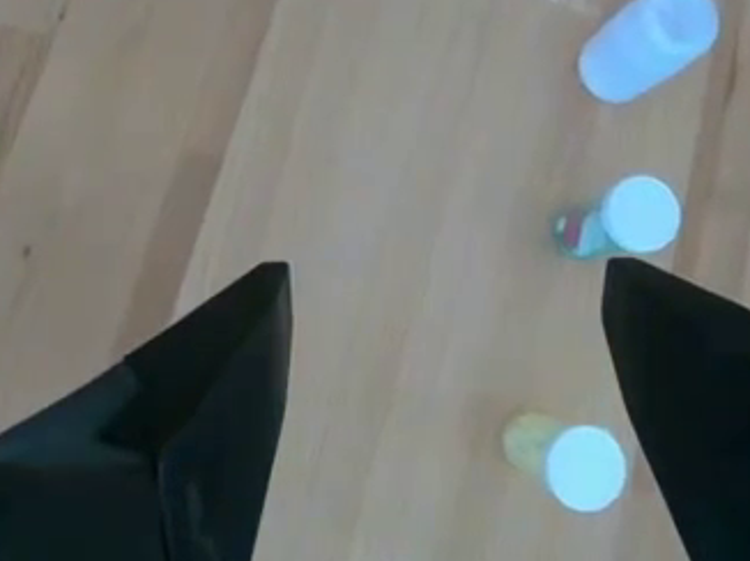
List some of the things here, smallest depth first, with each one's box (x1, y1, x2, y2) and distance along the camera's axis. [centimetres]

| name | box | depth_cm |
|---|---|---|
| small bottle with white cap | [502, 412, 628, 513] | 23.9 |
| small bottle with white cap | [552, 175, 681, 260] | 25.8 |

